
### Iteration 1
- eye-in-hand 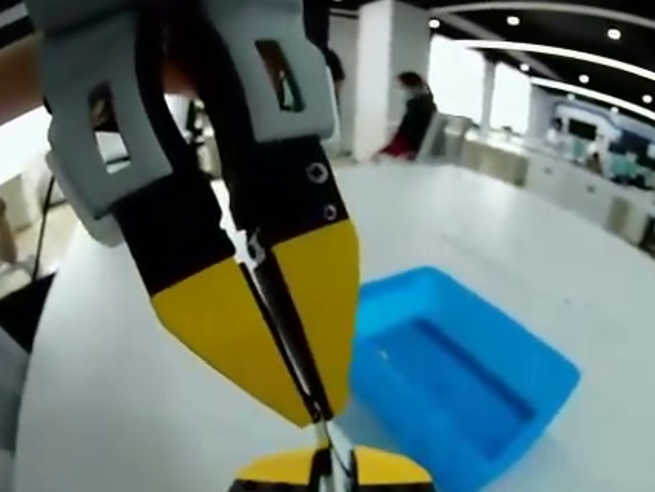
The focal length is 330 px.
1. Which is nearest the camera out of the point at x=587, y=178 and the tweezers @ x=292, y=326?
The tweezers @ x=292, y=326 are nearer the lens.
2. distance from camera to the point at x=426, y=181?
Maybe 33.9in.
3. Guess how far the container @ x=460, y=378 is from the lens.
I'd estimate 9.7in.
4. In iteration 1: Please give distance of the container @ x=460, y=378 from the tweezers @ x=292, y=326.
Estimated: 8.7in.

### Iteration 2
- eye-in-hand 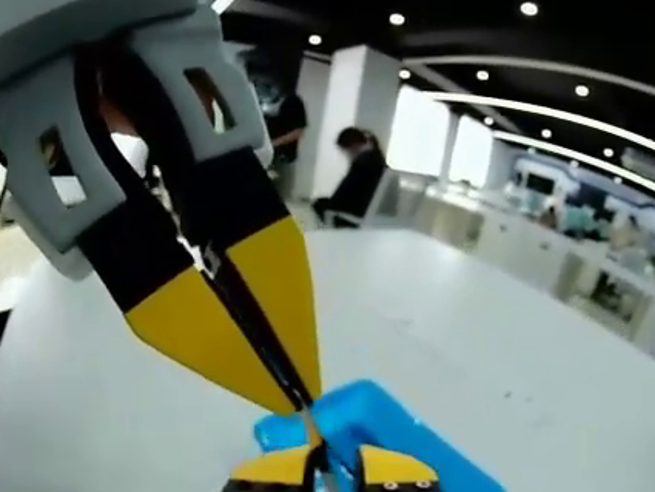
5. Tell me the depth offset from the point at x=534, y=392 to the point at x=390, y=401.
Close to -4.0in.
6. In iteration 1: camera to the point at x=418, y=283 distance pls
Somewhere near 11.3in.
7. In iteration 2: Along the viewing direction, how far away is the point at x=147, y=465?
It's 8.0in away.
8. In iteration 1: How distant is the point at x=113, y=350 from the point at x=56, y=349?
Somewhere around 3.1in.
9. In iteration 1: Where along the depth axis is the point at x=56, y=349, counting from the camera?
The camera is 9.5in from the point at x=56, y=349.
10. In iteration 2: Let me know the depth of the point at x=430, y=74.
About 147.2in.
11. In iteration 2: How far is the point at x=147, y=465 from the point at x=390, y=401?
9.1in
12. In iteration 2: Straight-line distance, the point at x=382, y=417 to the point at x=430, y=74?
~174.3in
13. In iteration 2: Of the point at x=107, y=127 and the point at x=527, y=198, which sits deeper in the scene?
The point at x=527, y=198, I'd say.
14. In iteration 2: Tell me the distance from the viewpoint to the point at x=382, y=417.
11.0in, roughly.
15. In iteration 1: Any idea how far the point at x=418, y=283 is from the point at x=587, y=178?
86.4in
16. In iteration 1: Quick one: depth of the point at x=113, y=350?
Approximately 10.0in.
